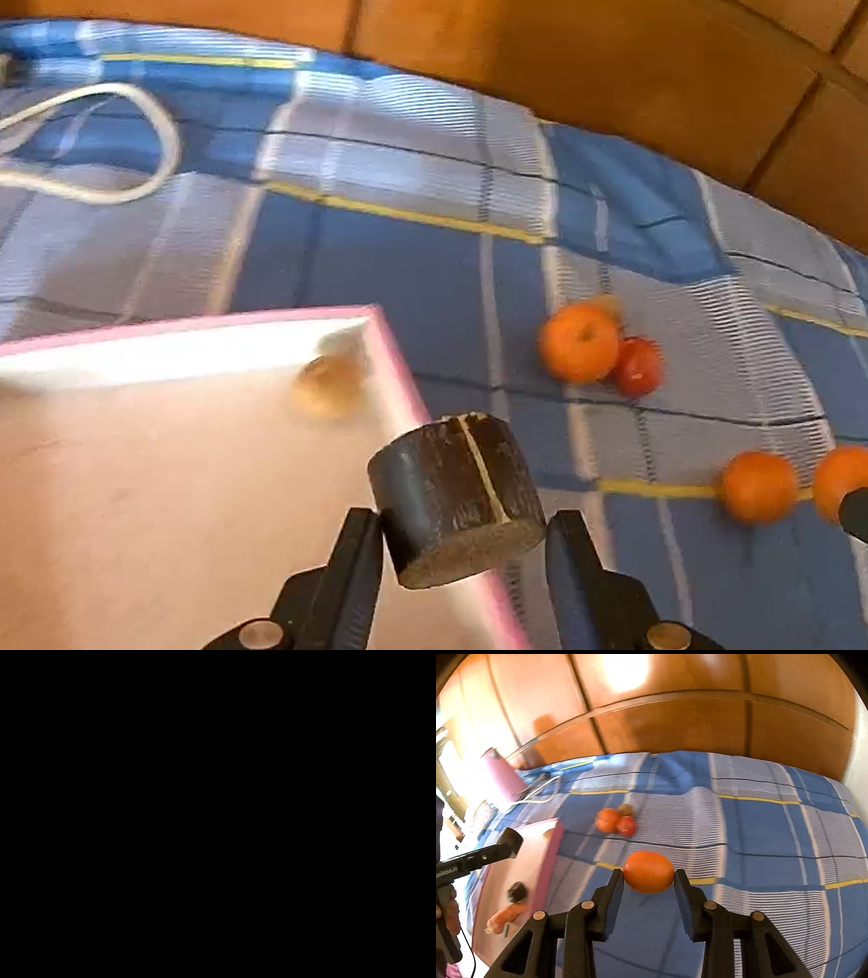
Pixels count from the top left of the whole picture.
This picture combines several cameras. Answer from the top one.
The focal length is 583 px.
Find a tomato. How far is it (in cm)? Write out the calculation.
Position in the image: (639, 365)
Endpoints: (630, 398), (650, 340)
Apparent size = √((650 - 630)² + (398 - 340)²) = 61 px
Real size ≈ 3.1 cm
Depth = focal length · real size / apparent size = 583 · 3.1 / 61 = 29.6 cm
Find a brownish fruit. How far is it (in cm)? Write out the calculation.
Position in the image: (323, 383)
Endpoints: (293, 386), (363, 386)
Apparent size = 363 - 293 = 70 px
Real size ≈ 2.7 cm
Depth = focal length · real size / apparent size = 583 · 2.7 / 70 = 22.5 cm
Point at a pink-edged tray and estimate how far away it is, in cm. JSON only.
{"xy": [88, 517], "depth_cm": 16.8}
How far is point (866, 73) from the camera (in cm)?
38.4
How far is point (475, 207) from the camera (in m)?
0.33
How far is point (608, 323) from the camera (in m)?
0.27
